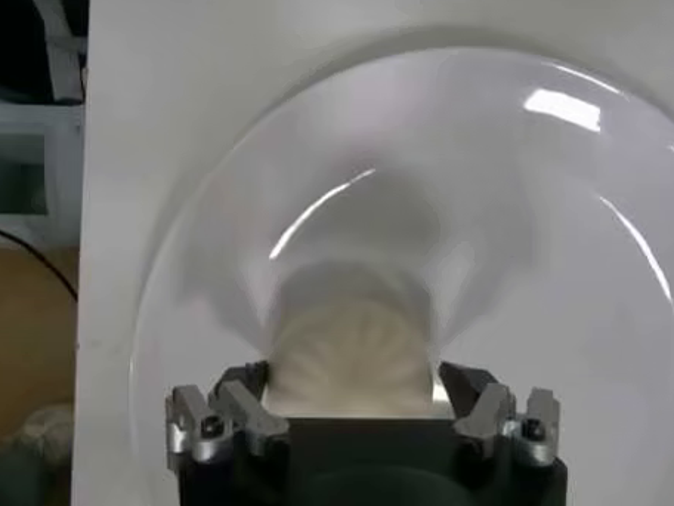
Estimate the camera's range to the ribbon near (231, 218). Not found.
Let me know the depth of point (101, 191). 9.7 inches.
I'd like the distance from the camera to point (151, 37). 9.8 inches.
